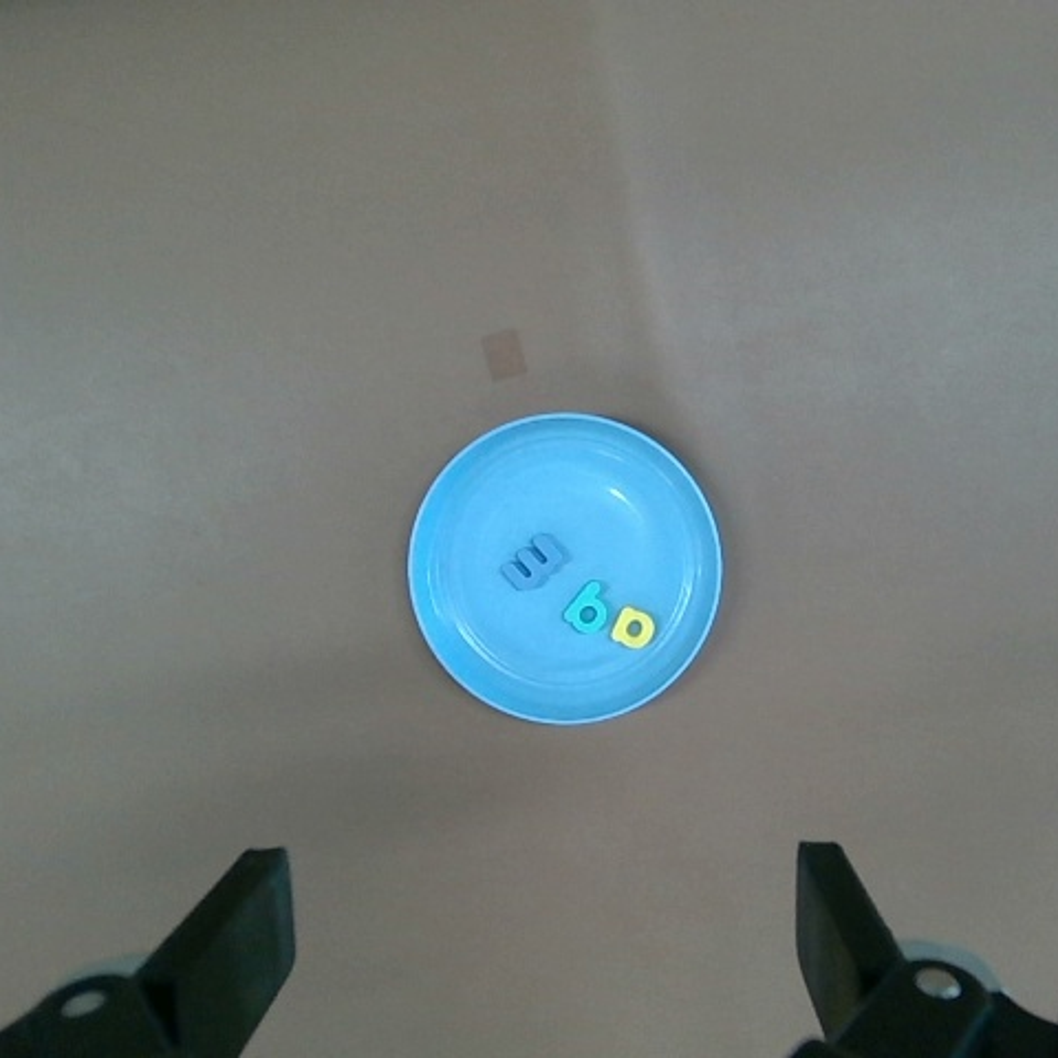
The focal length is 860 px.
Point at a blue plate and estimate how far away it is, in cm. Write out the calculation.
Position in the image: (563, 545)
Opposite edges: (455, 678), (675, 458)
Size in the image = √((675 - 455)² + (678 - 458)²) = 311 px
Real size ≈ 19.9 cm
Depth = focal length × real size / size in the image = 860 × 19.9 / 311 = 55.0 cm
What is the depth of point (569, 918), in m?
0.58
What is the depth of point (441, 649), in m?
0.55
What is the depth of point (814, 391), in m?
0.55
